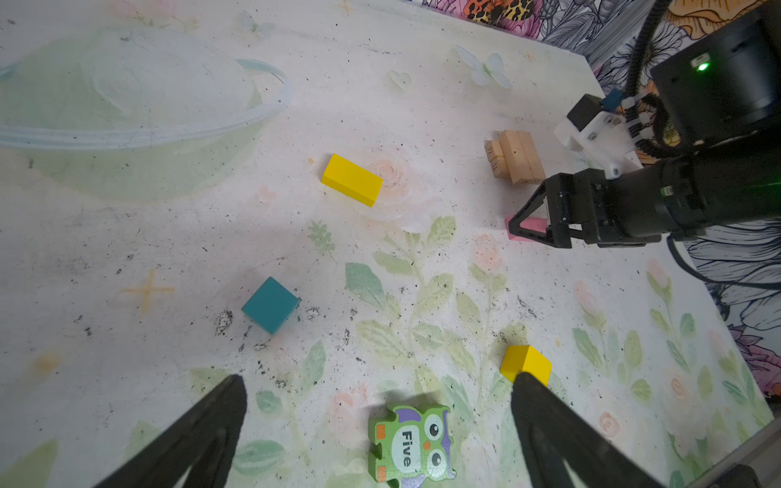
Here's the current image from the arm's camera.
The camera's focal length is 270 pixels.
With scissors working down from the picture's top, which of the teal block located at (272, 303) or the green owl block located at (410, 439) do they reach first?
the teal block

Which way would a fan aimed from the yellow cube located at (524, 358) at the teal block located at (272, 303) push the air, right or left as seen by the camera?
left

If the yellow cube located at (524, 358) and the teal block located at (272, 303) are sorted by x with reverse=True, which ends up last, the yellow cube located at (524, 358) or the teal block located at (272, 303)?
the teal block

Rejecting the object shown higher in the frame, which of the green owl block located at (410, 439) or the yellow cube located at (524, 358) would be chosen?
the green owl block

